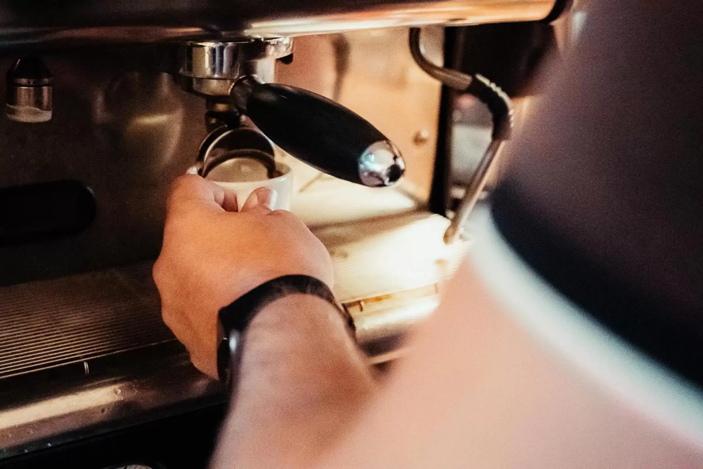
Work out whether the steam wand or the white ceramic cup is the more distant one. Ranking the steam wand and the white ceramic cup by depth, the farther comes out as the steam wand.
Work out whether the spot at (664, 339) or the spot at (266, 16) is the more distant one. Ranking the spot at (664, 339) and the spot at (266, 16) by depth, the farther comes out as the spot at (266, 16).
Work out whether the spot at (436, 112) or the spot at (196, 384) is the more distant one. Ranking the spot at (436, 112) and the spot at (196, 384) by depth, the farther comes out as the spot at (436, 112).
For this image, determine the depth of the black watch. The distance from the camera to the black watch is 0.615 m.
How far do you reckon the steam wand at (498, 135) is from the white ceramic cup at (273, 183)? The straight-line distance between the steam wand at (498, 135) and the white ceramic cup at (273, 183) is 0.221 m.
